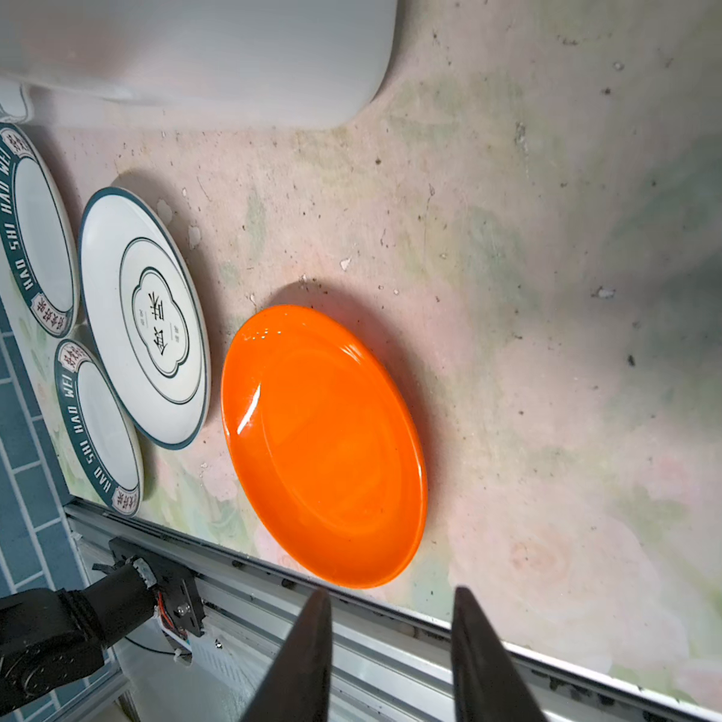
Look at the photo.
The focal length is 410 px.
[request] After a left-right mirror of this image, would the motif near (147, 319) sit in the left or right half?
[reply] Right
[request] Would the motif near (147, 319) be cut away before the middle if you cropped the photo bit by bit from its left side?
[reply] Yes
